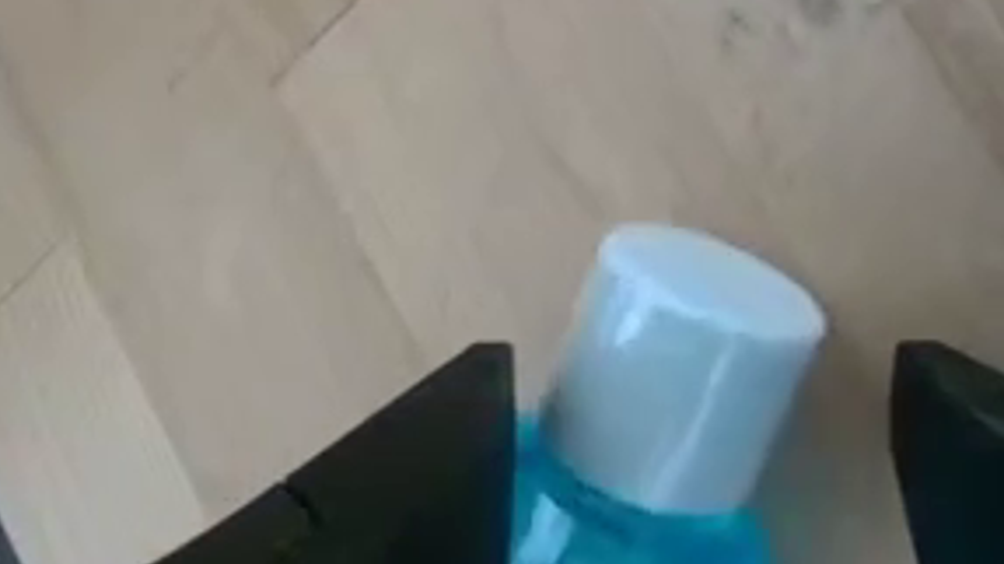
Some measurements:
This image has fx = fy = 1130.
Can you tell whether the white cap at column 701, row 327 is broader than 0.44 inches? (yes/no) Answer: yes
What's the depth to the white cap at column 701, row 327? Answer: 101 millimetres
